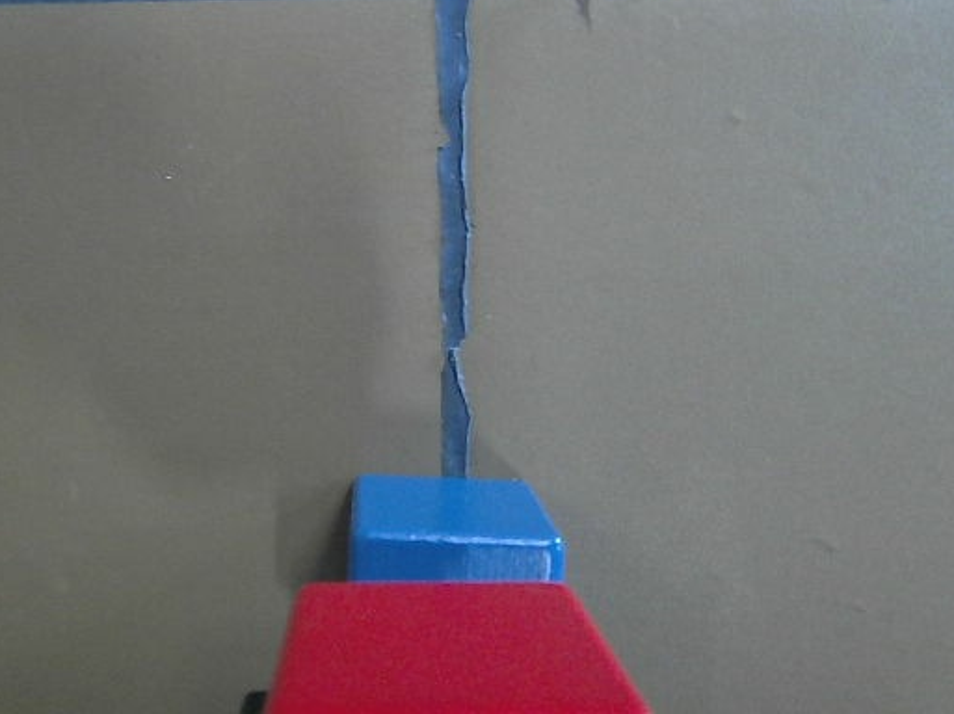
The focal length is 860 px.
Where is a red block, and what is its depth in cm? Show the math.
Position in the image: (369, 647)
Edges: (285, 647), (609, 647)
Span in the image = 609 − 285 = 324 px
True span ≈ 5.0 cm
Distance from the camera = focal length × true span ÷ span in the image = 860 × 5.0 ÷ 324 = 13.3 cm
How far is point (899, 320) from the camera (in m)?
0.250
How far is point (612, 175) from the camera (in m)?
0.246
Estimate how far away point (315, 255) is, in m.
0.246
